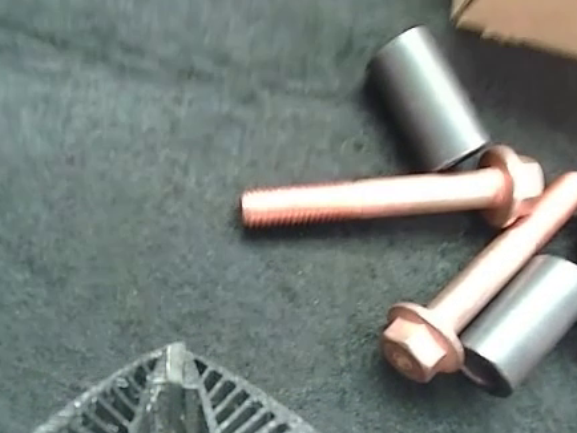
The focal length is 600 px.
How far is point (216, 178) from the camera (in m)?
0.154
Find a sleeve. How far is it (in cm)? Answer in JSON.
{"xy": [424, 94], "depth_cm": 15.3}
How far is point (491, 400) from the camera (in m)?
0.155
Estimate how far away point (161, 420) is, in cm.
11.8
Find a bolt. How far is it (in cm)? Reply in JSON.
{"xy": [380, 198], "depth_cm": 15.1}
